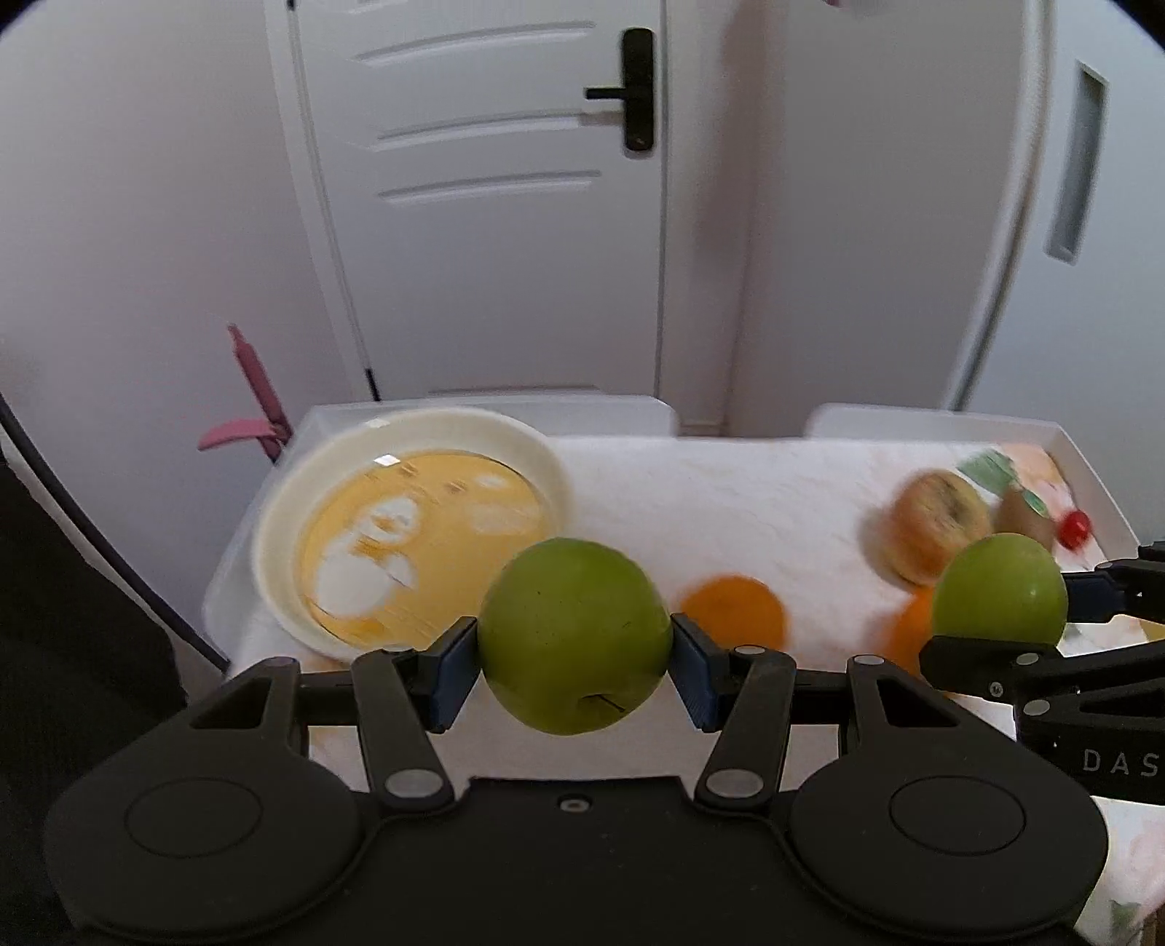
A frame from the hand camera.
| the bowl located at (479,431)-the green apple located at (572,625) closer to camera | green apple |
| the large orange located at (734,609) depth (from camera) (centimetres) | 24.1 |
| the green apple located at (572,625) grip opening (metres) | 0.048 |
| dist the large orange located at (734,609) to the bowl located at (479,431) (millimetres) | 214 |
